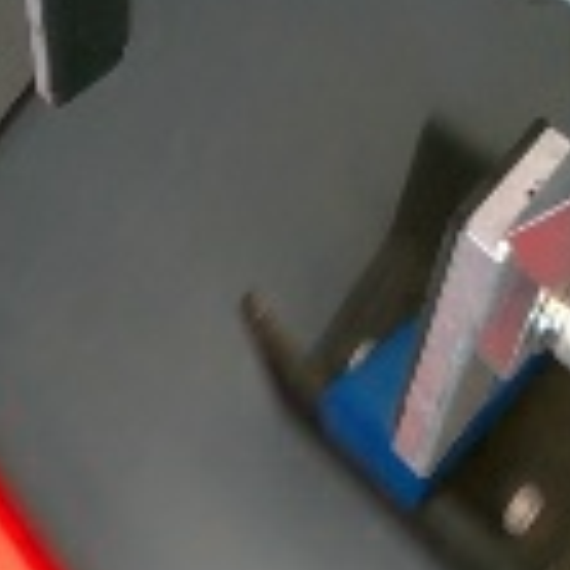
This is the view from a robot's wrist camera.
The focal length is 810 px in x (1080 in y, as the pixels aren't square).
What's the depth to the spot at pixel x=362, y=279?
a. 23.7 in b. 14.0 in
b
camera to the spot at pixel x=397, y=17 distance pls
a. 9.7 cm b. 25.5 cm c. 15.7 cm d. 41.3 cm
d
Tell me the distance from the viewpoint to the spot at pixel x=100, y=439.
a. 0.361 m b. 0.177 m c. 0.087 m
a
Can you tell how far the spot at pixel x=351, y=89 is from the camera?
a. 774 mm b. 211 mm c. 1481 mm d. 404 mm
d
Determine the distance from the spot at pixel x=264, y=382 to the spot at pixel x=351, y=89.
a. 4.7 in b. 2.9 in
a
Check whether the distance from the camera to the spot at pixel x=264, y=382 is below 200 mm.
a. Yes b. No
b
